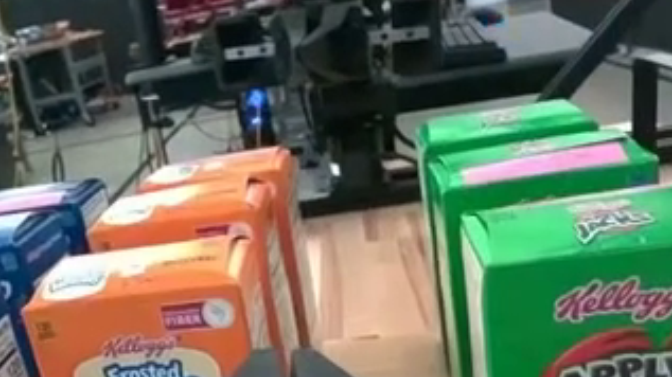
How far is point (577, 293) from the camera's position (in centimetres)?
19.0

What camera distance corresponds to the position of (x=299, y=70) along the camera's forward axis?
1.862 ft

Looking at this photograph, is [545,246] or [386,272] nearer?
[545,246]

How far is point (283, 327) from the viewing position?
11.28 inches

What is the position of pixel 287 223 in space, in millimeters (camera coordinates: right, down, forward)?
(-24, 17, 325)

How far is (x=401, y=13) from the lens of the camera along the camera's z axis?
58.2 cm

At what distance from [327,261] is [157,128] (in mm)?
749

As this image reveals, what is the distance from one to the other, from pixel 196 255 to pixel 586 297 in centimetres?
11.2

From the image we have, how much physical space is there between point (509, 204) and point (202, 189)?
0.391ft

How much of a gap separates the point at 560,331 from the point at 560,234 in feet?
0.09

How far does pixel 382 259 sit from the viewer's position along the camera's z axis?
0.63 metres

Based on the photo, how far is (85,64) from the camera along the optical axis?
4.89 metres

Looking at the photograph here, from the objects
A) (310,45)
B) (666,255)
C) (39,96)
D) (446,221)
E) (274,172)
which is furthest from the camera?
(39,96)

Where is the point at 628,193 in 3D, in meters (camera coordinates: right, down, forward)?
(0.083, 0.002, 0.214)

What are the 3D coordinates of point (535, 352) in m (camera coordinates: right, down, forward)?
(0.053, 0.045, 0.194)

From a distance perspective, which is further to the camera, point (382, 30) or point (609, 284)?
point (382, 30)

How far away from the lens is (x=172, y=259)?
213 mm

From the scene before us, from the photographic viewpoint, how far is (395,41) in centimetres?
58.6

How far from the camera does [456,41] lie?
4.001ft

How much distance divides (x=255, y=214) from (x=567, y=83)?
0.56 metres

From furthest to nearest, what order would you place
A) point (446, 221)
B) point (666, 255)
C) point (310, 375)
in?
1. point (446, 221)
2. point (666, 255)
3. point (310, 375)

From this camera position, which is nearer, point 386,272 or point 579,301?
point 579,301

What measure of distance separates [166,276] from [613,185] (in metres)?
0.16
